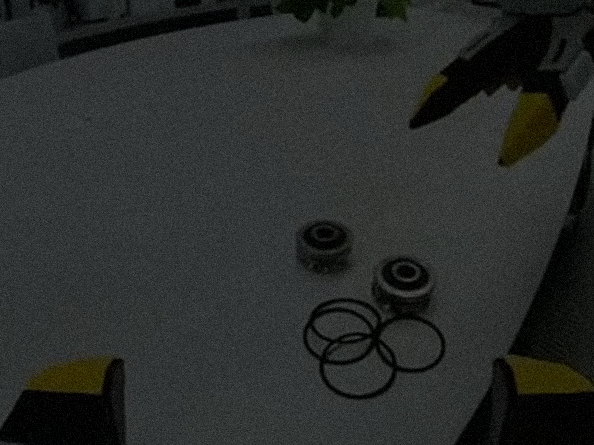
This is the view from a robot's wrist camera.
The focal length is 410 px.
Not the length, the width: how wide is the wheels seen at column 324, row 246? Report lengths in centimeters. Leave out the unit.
3.7
